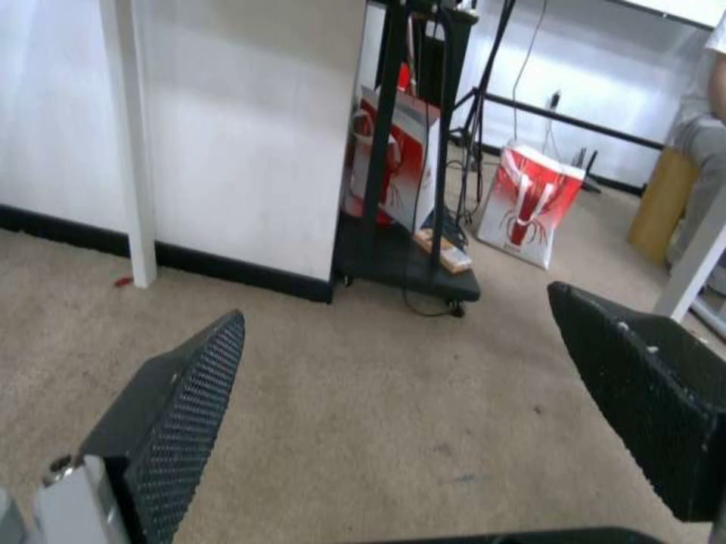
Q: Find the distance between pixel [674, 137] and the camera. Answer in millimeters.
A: approximately 1805 mm
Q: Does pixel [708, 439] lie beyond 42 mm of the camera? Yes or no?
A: yes
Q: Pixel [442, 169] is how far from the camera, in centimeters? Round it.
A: approximately 96 cm
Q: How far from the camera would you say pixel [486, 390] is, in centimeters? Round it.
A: approximately 86 cm
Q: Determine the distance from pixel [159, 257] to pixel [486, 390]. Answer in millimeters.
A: approximately 827 mm
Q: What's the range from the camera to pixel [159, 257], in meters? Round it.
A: approximately 0.90 m
